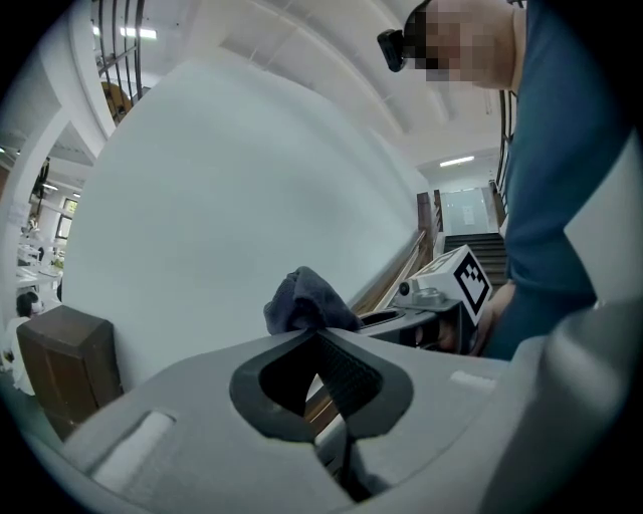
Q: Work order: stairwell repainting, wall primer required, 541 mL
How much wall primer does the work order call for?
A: 541 mL
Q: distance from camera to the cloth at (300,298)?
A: 10.9 centimetres
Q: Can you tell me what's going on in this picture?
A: A person in a blue top with a head-mounted device is by a staircase, seen past gripper jaws, with a second device bearing a black-and-white square marker and a dark bunched cloth nearby.
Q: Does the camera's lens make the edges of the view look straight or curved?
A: Curved, like a fisheye
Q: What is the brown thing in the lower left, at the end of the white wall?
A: A boxy brown post
